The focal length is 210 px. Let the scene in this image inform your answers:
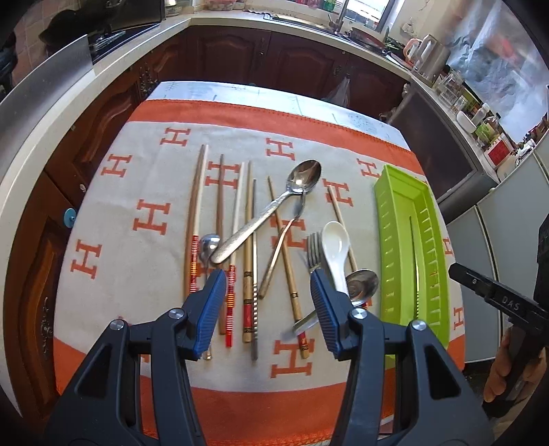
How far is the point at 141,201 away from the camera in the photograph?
238 millimetres

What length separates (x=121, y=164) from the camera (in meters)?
0.256

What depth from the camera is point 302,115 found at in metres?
0.397

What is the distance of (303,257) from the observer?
0.250 meters

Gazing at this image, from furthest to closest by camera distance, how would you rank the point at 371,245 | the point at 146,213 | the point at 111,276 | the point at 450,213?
the point at 450,213 → the point at 371,245 → the point at 146,213 → the point at 111,276

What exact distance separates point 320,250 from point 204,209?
15.2 centimetres

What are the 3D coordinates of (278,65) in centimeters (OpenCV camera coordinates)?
(4.4, -67.3, 76.9)

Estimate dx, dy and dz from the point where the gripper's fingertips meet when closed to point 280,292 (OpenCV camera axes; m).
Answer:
(0.013, 0.049, 0.093)

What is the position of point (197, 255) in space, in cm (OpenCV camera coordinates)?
(-7.9, 4.4, 22.4)

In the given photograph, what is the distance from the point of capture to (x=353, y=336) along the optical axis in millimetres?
68

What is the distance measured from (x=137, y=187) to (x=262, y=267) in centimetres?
19.7

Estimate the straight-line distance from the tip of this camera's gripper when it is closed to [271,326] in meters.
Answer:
0.109

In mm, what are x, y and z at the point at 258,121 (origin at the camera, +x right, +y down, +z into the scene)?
(-18, -172, 358)

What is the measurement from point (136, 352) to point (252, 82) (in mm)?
1034

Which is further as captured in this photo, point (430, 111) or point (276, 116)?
point (430, 111)

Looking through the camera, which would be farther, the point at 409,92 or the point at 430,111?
the point at 409,92

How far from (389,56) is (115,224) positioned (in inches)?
60.24

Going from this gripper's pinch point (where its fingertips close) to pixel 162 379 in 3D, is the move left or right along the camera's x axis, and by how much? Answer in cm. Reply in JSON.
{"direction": "left", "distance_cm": 3.1}

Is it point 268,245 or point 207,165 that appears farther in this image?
point 207,165

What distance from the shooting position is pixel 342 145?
0.378 metres

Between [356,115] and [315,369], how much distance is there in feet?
1.802

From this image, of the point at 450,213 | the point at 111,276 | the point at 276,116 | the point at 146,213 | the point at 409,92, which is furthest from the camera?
the point at 409,92

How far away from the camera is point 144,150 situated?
0.911 feet

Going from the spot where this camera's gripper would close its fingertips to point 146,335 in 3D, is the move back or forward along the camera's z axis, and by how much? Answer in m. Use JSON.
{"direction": "back", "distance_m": 0.066}

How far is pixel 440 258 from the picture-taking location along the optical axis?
25.0cm

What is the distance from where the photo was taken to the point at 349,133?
1.332 ft

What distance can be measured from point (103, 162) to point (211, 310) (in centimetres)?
31.5
